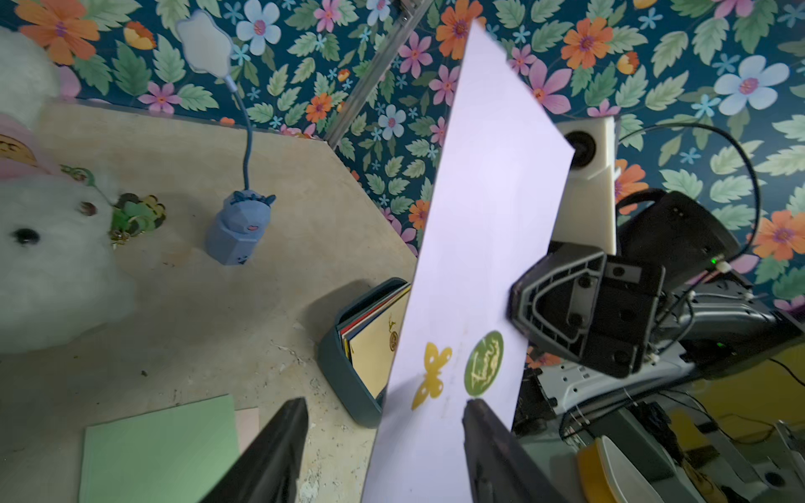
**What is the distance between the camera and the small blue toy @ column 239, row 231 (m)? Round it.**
Roughly 0.37 m.

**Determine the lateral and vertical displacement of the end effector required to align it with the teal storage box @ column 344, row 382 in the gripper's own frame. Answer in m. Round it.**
Move the gripper 0.06 m to the left and 0.22 m down.

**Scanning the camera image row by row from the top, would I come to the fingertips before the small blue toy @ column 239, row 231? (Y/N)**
N.

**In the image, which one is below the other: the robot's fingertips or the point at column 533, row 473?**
The point at column 533, row 473 appears below the robot's fingertips in the image.

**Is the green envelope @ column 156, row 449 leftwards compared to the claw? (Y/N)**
Y

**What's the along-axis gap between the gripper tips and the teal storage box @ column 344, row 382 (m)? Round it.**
0.19 m ahead.

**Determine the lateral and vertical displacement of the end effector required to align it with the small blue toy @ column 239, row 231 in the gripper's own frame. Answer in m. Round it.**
To center the small blue toy @ column 239, row 231 on the tool axis, the gripper moves 0.19 m to the left and 0.05 m down.

